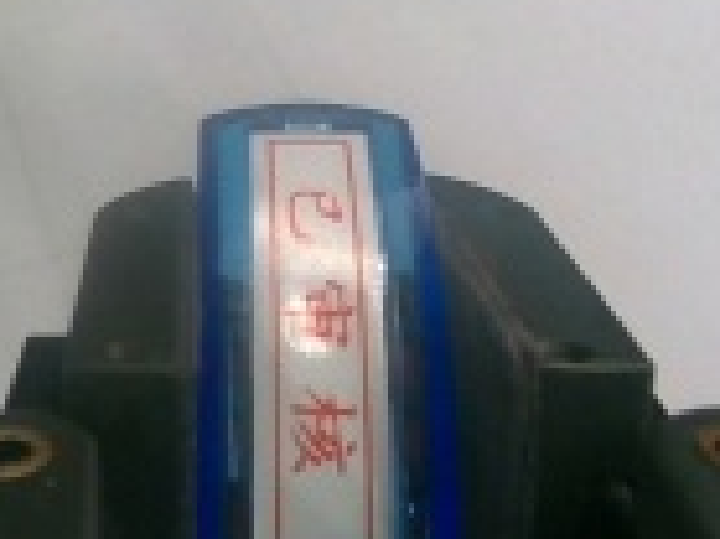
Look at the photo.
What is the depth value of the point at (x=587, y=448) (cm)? 7.8 cm
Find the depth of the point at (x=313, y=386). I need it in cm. 8.8 cm
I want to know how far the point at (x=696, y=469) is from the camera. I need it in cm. 7.2 cm
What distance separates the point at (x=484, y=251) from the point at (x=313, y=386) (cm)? 1.7 cm
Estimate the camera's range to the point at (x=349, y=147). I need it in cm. 9.7 cm
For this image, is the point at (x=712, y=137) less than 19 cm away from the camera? No
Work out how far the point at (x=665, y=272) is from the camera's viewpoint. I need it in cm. 33.5 cm
